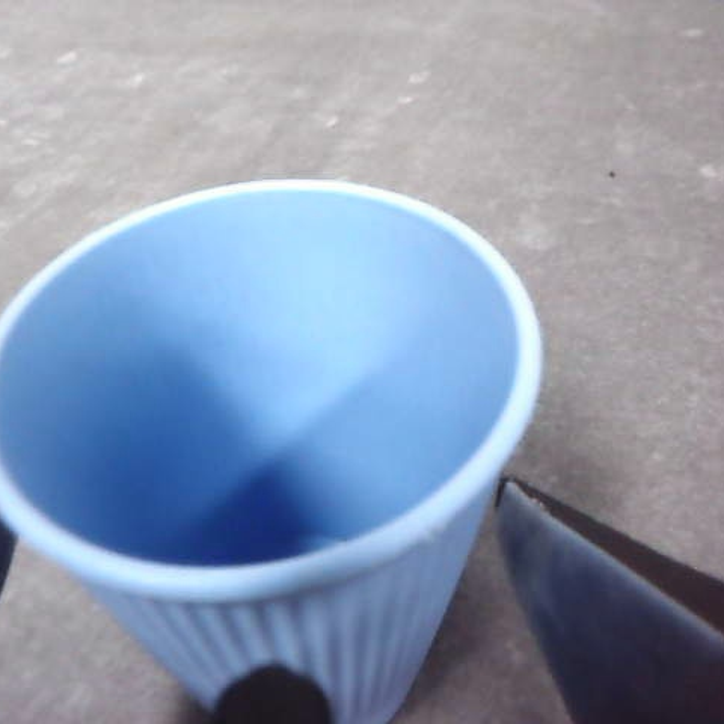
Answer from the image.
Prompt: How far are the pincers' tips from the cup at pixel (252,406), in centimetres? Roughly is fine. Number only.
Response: 3

